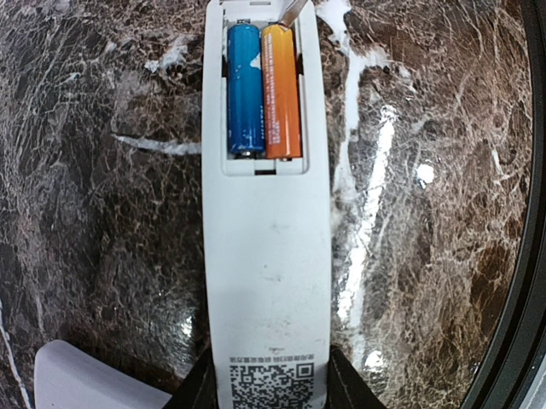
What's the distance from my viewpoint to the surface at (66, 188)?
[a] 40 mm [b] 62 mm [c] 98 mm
[c]

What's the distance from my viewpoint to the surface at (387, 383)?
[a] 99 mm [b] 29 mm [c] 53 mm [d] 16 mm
[a]

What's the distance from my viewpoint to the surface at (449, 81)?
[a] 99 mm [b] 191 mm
[a]

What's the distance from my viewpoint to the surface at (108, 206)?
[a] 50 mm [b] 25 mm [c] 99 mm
[c]

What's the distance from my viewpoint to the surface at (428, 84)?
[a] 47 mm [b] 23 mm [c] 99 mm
[c]

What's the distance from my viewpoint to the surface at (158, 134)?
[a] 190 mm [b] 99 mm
[b]

